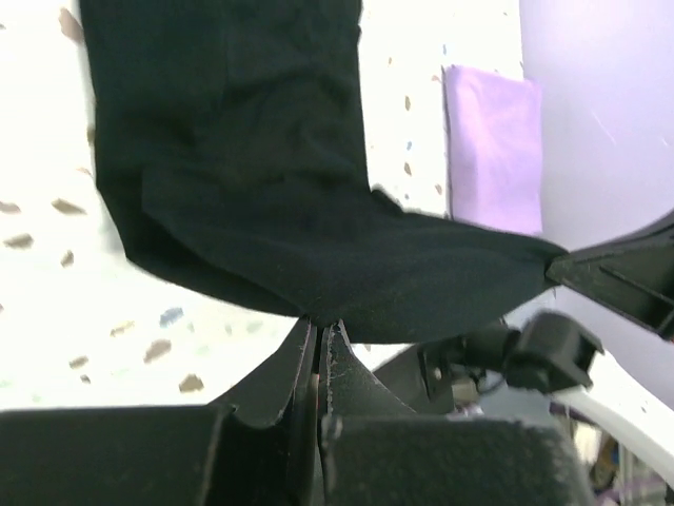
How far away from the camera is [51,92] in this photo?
0.772 ft

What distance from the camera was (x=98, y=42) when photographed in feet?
0.798

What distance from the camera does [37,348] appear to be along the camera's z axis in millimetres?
238

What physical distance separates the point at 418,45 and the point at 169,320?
0.387 meters

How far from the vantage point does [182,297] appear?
0.295 m

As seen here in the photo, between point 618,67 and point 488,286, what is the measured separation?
1.739ft

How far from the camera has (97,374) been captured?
0.260 metres

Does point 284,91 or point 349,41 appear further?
point 349,41

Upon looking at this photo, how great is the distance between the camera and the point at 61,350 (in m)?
0.246

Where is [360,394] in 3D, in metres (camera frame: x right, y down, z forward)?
(0.003, 0.027, 0.079)

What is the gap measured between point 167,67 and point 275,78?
3.34 inches

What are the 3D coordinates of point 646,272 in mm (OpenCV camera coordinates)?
(204, 11, 274)

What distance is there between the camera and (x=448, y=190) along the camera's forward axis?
513 mm

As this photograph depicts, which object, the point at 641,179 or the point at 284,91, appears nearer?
the point at 284,91

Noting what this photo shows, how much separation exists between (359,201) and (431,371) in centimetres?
23.8

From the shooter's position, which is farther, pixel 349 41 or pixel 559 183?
pixel 559 183

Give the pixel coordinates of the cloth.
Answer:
(316,253)

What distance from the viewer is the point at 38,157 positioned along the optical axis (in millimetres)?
233
